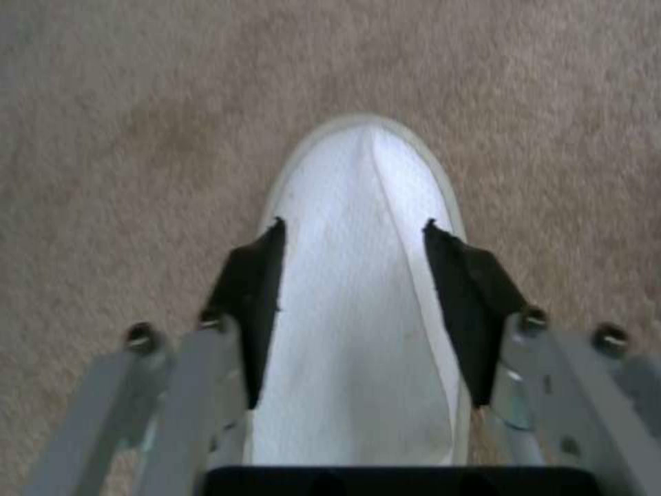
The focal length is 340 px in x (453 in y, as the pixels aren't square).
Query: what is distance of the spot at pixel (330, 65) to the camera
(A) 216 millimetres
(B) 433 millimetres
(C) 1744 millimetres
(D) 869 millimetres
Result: A
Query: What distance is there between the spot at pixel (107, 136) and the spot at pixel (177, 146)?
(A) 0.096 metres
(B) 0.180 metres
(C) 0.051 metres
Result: C
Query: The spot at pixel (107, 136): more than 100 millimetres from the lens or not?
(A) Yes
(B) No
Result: A
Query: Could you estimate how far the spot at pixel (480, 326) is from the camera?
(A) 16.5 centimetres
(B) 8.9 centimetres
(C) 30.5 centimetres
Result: B
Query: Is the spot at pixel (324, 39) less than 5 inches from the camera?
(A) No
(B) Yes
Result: A
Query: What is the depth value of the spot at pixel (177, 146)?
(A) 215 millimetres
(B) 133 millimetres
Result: A
